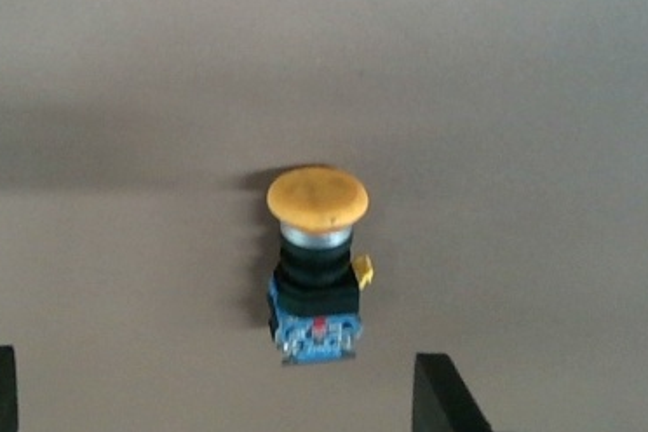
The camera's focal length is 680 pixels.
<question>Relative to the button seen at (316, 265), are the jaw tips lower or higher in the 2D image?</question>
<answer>lower</answer>
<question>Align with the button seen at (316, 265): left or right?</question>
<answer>right</answer>
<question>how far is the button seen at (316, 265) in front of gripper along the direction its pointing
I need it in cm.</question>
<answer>10.0 centimetres</answer>
